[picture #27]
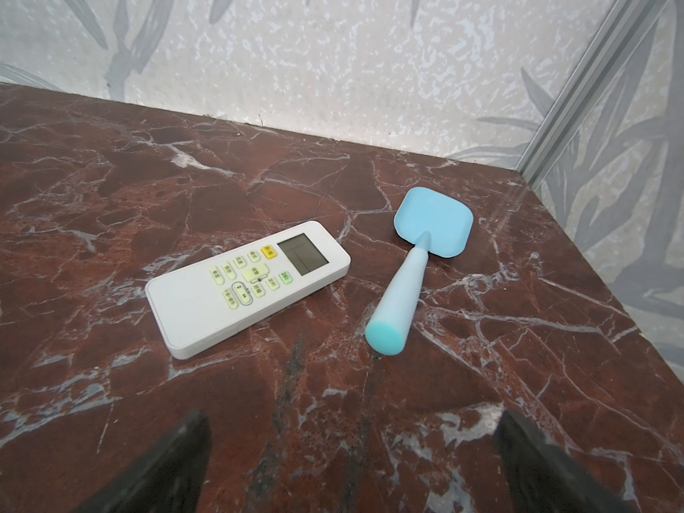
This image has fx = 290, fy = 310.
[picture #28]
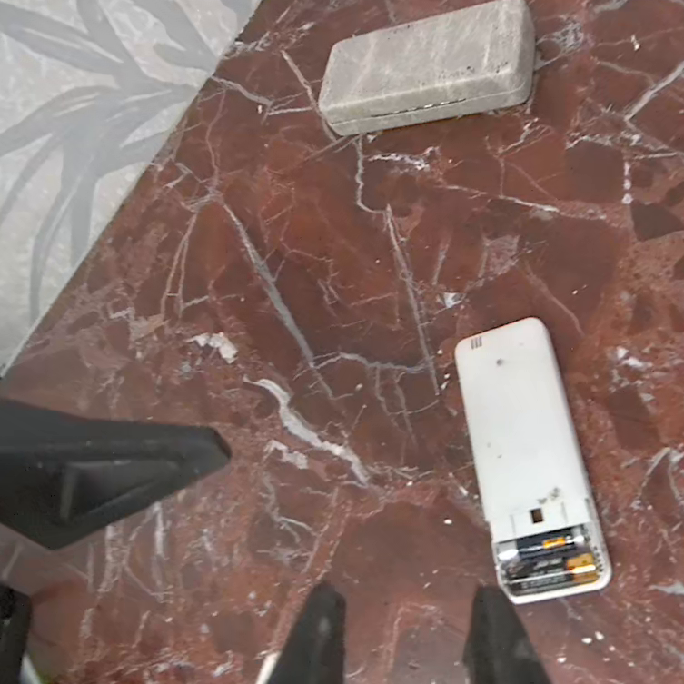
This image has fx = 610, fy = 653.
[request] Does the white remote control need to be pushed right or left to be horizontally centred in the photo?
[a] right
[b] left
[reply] [b] left
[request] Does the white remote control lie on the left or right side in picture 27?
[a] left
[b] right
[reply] [a] left
